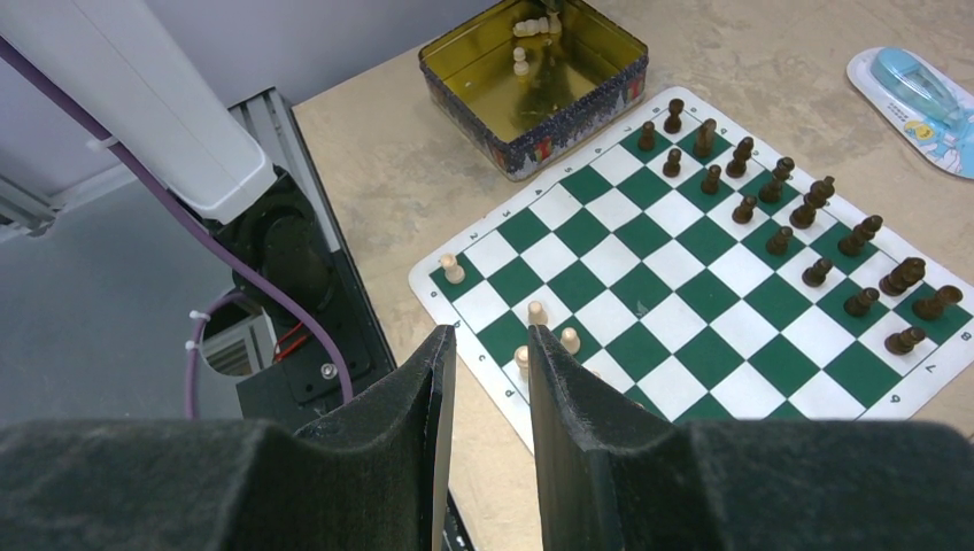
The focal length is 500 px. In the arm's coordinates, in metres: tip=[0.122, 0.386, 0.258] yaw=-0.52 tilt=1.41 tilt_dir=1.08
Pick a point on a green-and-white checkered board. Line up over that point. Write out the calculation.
Green-and-white checkered board: pixel (718, 341)
Spot straight below the gripper: (554, 465)
Offset right in the image ≈ 0.130 m
Offset up in the image ≈ 0.086 m
Image right, in the arm's axes = (cos(yaw), sin(yaw)) = (cos(-0.52), sin(-0.52)) = (0.868, -0.497)
Image up, in the arm's axes = (-sin(yaw), cos(yaw)) = (0.497, 0.868)
Move = offset right × image right + offset up × image up = 0.130 × (0.868, -0.497) + 0.086 × (0.497, 0.868) = (0.156, 0.010) m
Goal = tip + move = (0.122, 0.386) + (0.156, 0.010) = (0.278, 0.396) m
Length of the move = √(0.156² + 0.010²) = 0.156 m
Lined up before the move (within 0.02 m)? 0.156 ≥ 0.02, so no
